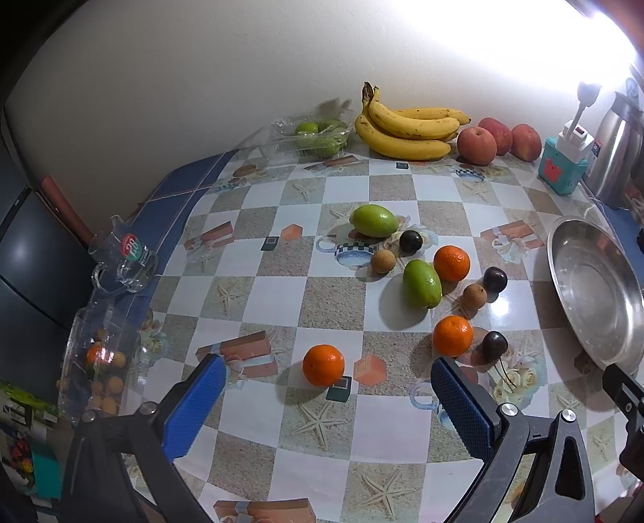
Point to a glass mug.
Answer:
[125, 258]

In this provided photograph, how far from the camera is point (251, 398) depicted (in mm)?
214

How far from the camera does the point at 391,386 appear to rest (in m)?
0.198

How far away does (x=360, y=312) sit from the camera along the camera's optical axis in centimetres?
24.3

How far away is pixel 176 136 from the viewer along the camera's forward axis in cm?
49.3

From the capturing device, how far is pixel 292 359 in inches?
9.04

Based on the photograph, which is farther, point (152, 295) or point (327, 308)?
point (152, 295)

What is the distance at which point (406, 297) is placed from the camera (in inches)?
9.53

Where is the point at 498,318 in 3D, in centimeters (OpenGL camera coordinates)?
(17.7, -3.6, -20.8)

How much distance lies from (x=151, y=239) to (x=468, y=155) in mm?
611

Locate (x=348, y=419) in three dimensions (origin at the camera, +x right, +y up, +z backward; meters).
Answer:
(0.019, -0.118, -0.191)

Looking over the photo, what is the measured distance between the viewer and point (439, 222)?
0.284 metres

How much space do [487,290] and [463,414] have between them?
204 mm

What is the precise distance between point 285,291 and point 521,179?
0.434 metres

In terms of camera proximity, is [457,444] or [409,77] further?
[409,77]

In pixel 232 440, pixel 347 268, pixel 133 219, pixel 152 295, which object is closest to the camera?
pixel 232 440

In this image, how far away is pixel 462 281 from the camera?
0.781ft

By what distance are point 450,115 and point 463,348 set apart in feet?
1.324
